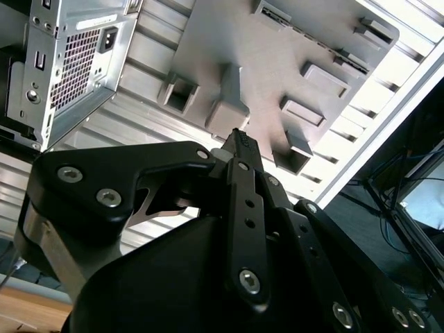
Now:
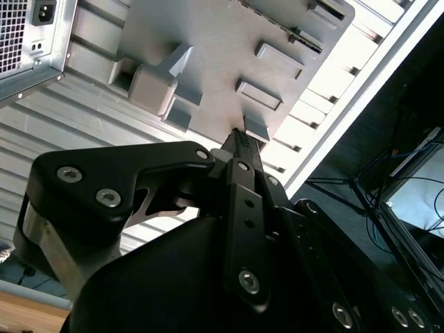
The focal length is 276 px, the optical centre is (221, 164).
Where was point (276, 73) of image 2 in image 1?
[320, 91]
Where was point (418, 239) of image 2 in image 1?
[432, 238]
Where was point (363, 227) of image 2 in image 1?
[377, 227]
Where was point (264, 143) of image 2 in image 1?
[308, 158]
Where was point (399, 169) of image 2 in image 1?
[414, 170]
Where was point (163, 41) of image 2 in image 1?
[213, 63]
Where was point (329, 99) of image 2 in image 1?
[368, 114]
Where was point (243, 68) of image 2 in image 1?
[289, 87]
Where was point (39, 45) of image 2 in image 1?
[100, 69]
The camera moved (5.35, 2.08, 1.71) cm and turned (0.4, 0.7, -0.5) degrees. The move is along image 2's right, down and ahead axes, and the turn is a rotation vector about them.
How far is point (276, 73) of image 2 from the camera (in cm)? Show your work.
Same point in image 1: (320, 91)
Lens distortion: small
Without the rotation = (320, 91) rotated by (-0.4, -0.7, 0.5) degrees = (317, 94)
Shift in x = 317 - 276 = 41 px
Pixels from centre = 317 - 221 = 96 px
Depth = (focal length × move right - pixels from centre × move ahead) / shift = (276 × 5.35 - 96 × 1.71) / 41 = (1476.6 - 164.16) / 41 = 1312.44 / 41 = 32.0 cm
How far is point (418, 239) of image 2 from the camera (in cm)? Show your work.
Same point in image 1: (432, 238)
Lens distortion: small
Without the rotation = (432, 238) rotated by (-0.4, -0.7, 0.5) degrees = (426, 241)
Shift in x = 426 - 418 = 8 px, too small to triangulate
Estimated depth ≈ 144.6 cm
